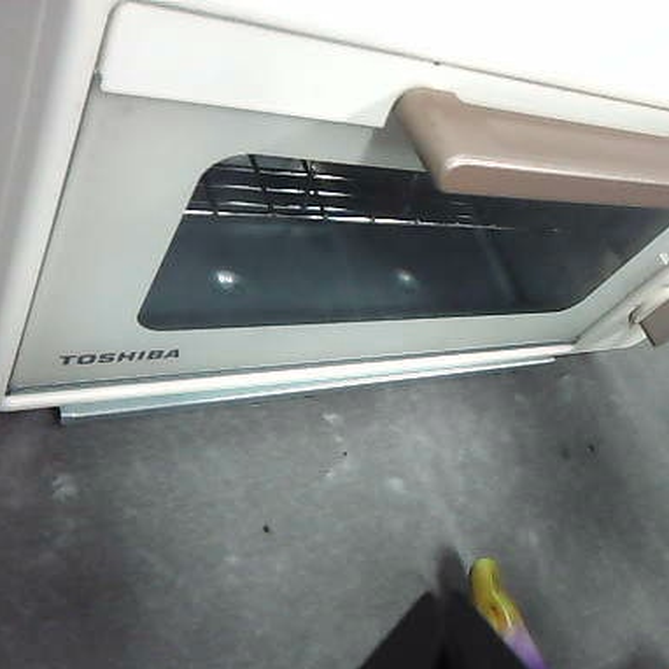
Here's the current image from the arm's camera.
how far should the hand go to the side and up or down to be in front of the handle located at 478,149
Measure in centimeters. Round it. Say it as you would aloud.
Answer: Right one centimetre, up six centimetres.
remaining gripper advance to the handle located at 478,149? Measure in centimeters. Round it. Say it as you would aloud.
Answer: Twelve centimetres.
